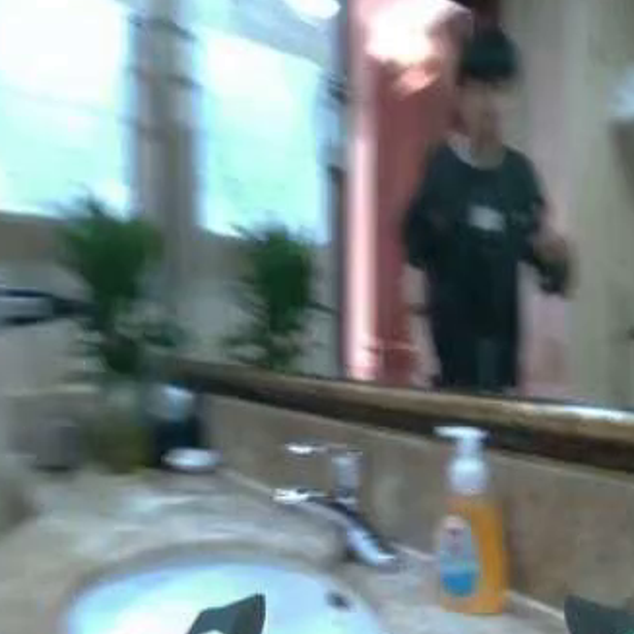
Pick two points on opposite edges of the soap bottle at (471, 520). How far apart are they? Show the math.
Physical size ≈ 6.7 cm
Edges: (443, 520), (501, 520)
Size in pixels = 501 - 443 = 58 px
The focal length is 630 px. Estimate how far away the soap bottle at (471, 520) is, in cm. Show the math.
Distance from the camera = focal length * physical size / size in pixels = 630 * 6.7 / 58 = 72.8 cm
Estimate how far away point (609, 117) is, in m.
2.489
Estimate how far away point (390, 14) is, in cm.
223.3
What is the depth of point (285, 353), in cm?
161.5
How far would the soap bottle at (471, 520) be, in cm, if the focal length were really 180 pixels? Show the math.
Distance from the camera = focal length * physical size / size in pixels = 180 * 6.7 / 58 = 20.8 cm
